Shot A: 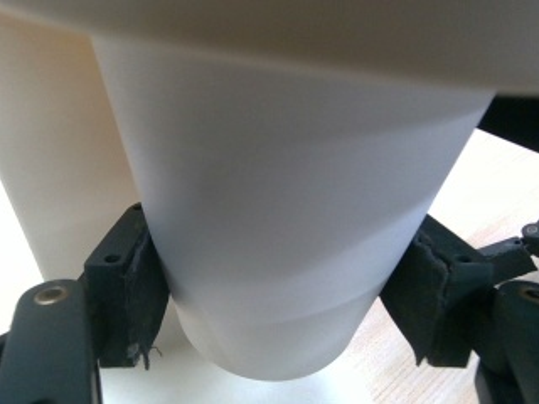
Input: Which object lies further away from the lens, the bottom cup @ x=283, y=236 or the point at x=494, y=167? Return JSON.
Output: {"estimate": "point at x=494, y=167"}
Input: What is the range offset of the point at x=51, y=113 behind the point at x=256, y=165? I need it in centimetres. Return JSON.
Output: {"estimate_cm": 4}
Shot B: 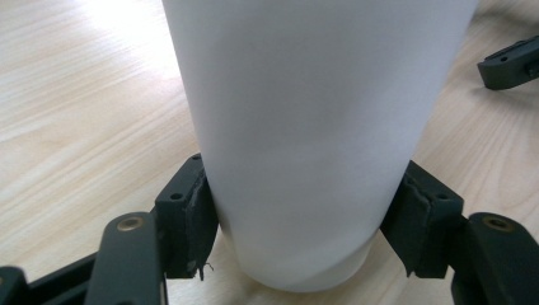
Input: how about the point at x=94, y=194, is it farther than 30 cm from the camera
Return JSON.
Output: {"estimate": false}
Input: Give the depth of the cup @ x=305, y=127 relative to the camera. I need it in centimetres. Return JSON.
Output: {"estimate_cm": 5}
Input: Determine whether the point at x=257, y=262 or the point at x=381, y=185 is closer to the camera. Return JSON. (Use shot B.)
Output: {"estimate": "point at x=381, y=185"}
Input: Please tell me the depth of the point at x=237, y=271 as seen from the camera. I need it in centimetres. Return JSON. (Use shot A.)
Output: {"estimate_cm": 7}
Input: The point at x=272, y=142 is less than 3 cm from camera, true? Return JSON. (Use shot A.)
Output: {"estimate": false}
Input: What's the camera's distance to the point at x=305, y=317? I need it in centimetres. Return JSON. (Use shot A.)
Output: {"estimate_cm": 8}
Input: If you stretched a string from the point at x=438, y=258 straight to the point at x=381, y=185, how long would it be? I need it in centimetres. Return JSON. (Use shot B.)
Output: {"estimate_cm": 3}
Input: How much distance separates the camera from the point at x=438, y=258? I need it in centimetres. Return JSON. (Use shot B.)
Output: {"estimate_cm": 7}
